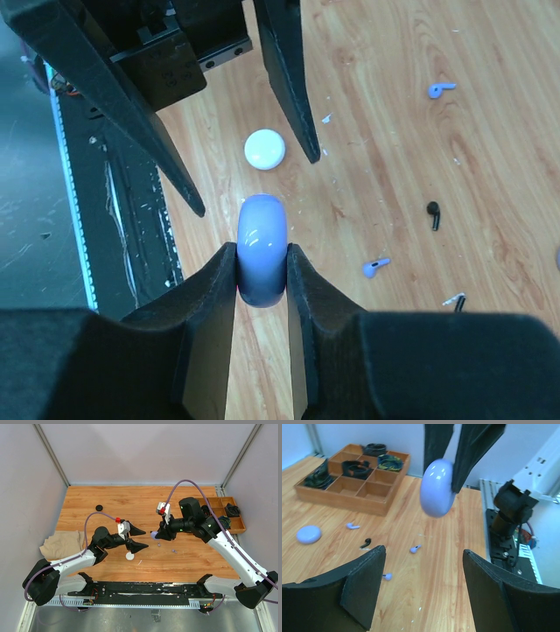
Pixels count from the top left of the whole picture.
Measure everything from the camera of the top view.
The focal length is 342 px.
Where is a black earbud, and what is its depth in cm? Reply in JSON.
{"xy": [432, 213], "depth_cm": 38.4}
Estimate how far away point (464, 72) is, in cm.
40.6
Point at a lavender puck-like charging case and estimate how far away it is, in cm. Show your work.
Location: (263, 222)
Endpoints: (262, 193), (262, 307)
Apparent size = 307 - 193 = 114 px
Actual size ≈ 4.7 cm
Distance = focal length * actual size / apparent size = 342 * 4.7 / 114 = 14.1 cm
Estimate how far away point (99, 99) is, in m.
0.151
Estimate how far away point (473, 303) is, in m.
0.369
